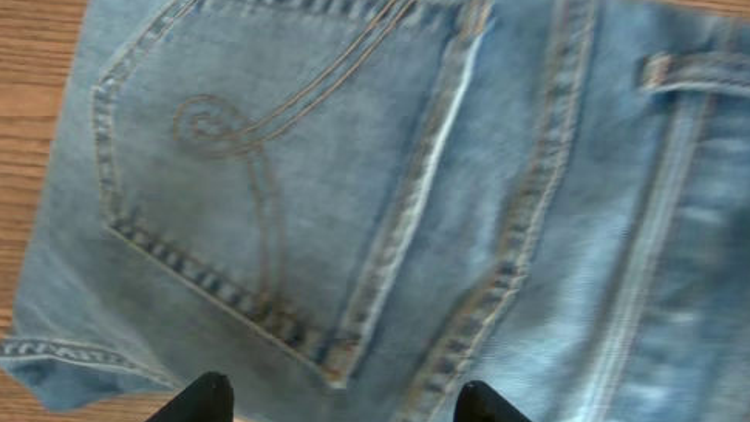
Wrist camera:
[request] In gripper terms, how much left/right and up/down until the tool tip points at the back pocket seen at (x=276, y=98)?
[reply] You point straight at the back pocket seen at (x=276, y=98) after moving 1.5 inches left and 0.6 inches up.
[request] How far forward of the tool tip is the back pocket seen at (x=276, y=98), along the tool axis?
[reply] Looking down the gripper's axis, the fingertips are behind the back pocket seen at (x=276, y=98) by 7.6 inches.
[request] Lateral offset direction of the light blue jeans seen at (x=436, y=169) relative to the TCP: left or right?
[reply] Relative to my fingers, the light blue jeans are on my right.
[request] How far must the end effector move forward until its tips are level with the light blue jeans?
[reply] Moving straight along its axis, the tool tip reaches the level of the light blue jeans after 6.9 inches.
